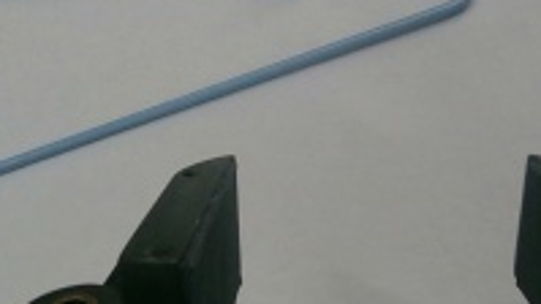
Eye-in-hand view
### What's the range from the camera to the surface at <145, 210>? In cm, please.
20.9 centimeters.

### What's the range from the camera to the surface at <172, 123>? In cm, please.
22.2 centimeters.

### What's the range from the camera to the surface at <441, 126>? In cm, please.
18.9 centimeters.

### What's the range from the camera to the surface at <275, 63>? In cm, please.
21.9 centimeters.

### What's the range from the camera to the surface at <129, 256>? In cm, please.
7.3 centimeters.

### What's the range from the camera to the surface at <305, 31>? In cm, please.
22.2 centimeters.

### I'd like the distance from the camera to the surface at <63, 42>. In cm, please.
25.8 centimeters.

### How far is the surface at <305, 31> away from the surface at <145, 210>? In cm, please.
8.7 centimeters.

